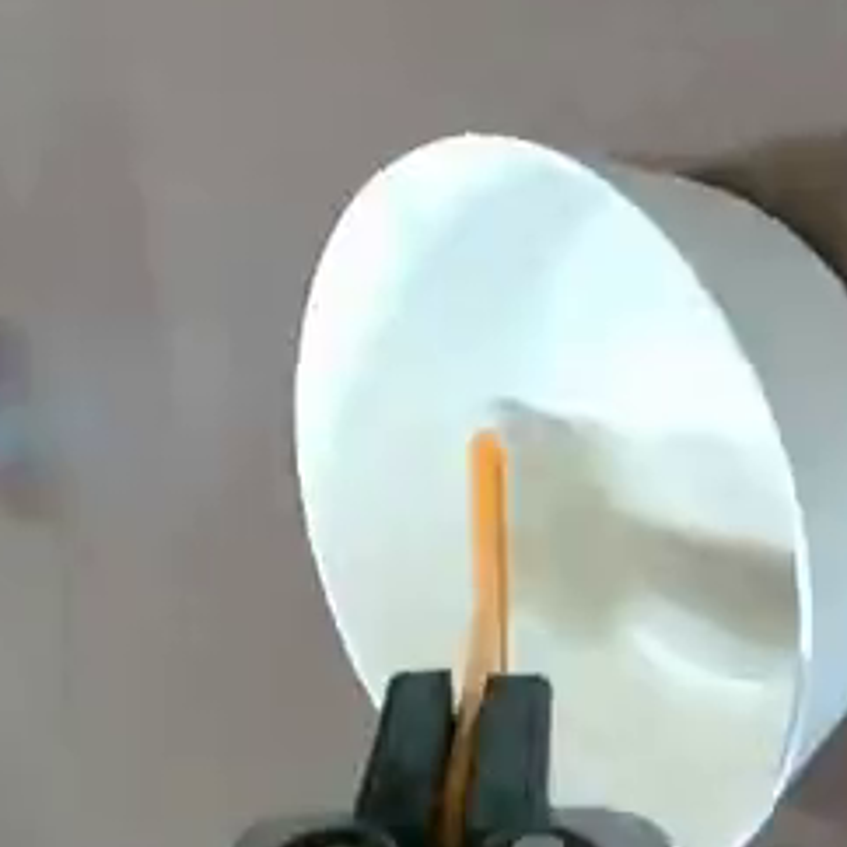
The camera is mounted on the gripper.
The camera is 17.5 centimeters above the work surface.
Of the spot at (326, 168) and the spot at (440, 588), the spot at (326, 168) is lower.
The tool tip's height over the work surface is 8.5 centimeters.
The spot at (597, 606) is 1.6 centimeters above the work surface.
